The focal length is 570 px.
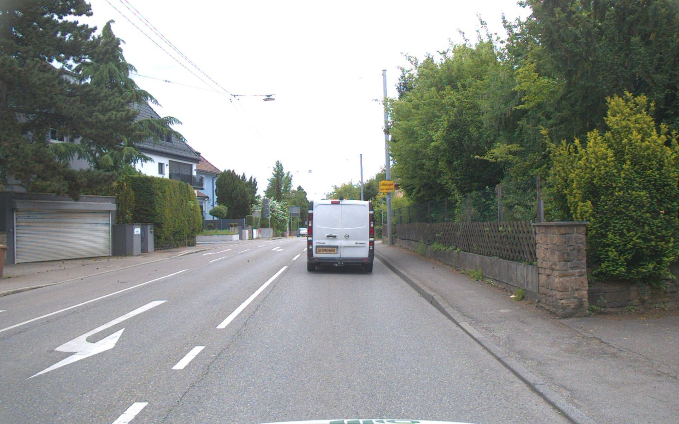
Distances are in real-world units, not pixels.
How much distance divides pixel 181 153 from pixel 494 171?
41.9 metres

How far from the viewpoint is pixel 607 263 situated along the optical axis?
8.30 m

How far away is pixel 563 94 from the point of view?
38.7 feet

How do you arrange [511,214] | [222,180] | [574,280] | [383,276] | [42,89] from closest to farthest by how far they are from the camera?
1. [574,280]
2. [511,214]
3. [383,276]
4. [42,89]
5. [222,180]

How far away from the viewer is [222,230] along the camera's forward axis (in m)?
57.6

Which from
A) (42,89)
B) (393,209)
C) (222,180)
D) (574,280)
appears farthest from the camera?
(222,180)

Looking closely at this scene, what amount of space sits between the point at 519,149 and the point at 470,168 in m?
2.57

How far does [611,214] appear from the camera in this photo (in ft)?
27.3

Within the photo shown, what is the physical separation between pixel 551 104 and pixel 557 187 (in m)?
2.75

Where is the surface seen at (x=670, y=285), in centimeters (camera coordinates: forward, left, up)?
(845, -482, -108)

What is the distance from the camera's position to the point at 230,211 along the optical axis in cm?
6453

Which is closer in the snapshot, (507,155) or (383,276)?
(507,155)

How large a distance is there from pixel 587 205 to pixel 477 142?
673 cm

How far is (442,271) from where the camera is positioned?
562 inches

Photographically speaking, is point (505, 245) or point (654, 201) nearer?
point (654, 201)

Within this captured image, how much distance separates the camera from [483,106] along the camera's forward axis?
14.2 metres

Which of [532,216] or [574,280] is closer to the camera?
[574,280]

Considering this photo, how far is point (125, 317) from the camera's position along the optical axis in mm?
8655

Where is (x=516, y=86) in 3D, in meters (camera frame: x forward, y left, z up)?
(13.75, -4.11, 2.79)

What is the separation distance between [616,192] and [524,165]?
4.08m

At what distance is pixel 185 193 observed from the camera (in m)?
33.4

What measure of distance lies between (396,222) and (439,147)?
42.9ft

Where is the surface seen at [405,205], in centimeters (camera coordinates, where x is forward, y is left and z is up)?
(2807, -294, 15)
